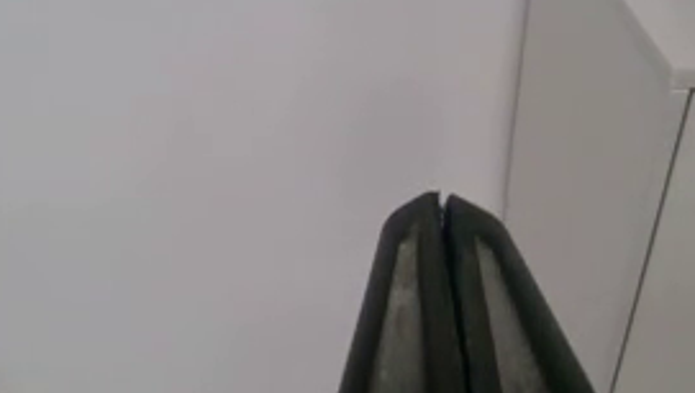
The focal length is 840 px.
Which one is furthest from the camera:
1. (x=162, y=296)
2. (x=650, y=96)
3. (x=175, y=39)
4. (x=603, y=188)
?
(x=162, y=296)

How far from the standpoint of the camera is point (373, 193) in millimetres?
688

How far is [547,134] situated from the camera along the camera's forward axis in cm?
54.3

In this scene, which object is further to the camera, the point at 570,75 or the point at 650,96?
the point at 570,75

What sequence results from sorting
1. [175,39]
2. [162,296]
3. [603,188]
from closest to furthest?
[603,188] < [175,39] < [162,296]

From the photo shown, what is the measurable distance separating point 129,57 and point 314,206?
186 millimetres

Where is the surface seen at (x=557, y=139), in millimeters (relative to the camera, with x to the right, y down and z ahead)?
(131, -34, 521)

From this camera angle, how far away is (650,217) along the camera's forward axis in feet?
1.222

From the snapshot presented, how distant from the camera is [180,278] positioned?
2.408 ft

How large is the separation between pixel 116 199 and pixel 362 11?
25.1 cm

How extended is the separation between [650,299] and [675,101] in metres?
0.107

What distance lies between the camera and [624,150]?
0.397 metres

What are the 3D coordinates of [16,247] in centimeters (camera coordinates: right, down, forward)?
(-27.7, 4.4, 70.8)

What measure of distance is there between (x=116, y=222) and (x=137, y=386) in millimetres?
204

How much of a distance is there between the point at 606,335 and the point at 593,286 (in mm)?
32

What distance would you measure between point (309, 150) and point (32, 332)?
0.322 metres

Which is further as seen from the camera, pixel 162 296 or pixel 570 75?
pixel 162 296

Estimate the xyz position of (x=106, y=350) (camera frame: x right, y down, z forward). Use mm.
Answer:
(-226, 146, 784)

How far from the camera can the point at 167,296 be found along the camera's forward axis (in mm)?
745

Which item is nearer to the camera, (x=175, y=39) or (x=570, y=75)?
(x=570, y=75)

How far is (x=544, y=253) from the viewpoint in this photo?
558 millimetres

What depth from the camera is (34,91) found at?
0.624 metres

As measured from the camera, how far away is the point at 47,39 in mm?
603
